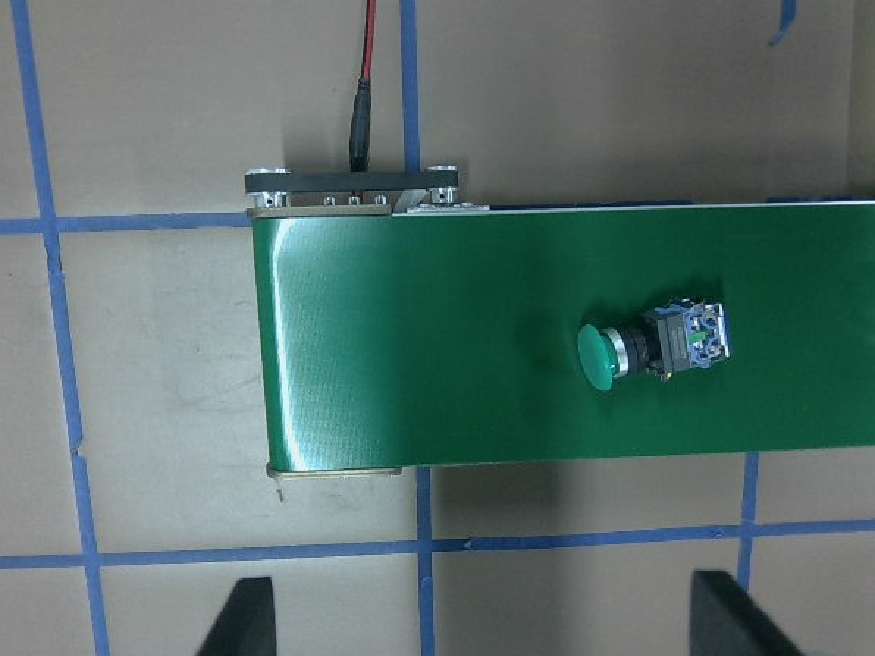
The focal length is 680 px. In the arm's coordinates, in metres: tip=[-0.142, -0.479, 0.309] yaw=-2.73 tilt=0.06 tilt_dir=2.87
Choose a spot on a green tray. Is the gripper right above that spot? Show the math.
Green tray: pixel (417, 333)
Going straight down, the gripper lands at: (428, 381)
Gap right in the picture ≈ -0.005 m
Gap up in the picture ≈ 0.027 m
Picture right, in the arm's axes = (cos(yaw), sin(yaw)) = (cos(-2.73), sin(-2.73)) = (-0.916, -0.400)
Picture up, in the arm's axes = (-sin(yaw), cos(yaw)) = (0.400, -0.916)
Move = gap right * picture right + gap up * picture up = -0.005 * (-0.916, -0.400) + 0.027 * (0.400, -0.916) = (0.015, -0.023) m
Target = tip + move = (-0.142, -0.479) + (0.015, -0.023) = (-0.127, -0.502) m
Distance to move = sqrt(0.015^2 + (-0.023)^2) = 0.027 m
Lined up (within 0.02 m)? 0.027 >= 0.02, so no
